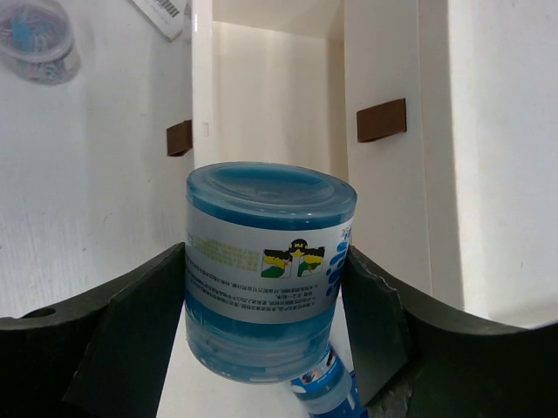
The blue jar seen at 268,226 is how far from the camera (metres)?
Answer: 0.101
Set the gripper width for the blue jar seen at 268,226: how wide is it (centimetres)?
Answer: 5.5
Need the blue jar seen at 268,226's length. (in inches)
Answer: 3.4
